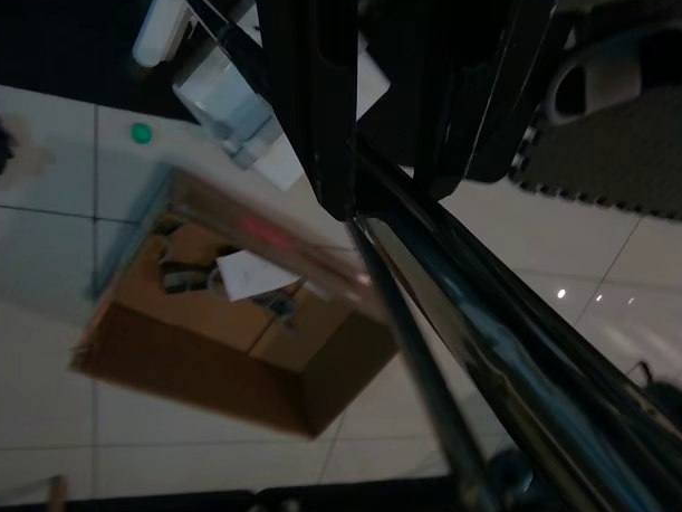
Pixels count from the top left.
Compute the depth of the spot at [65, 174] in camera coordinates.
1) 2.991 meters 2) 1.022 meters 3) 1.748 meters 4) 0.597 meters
4) 0.597 meters
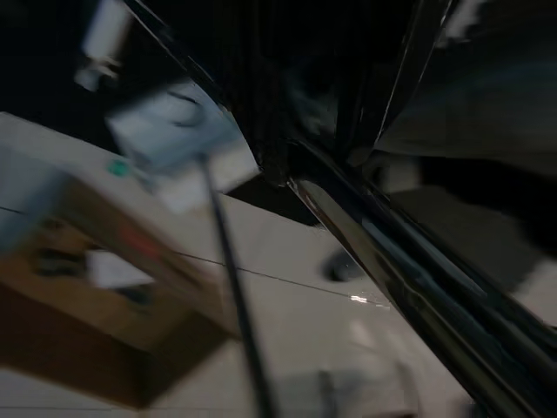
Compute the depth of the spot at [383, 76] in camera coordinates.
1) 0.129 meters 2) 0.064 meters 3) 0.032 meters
2) 0.064 meters
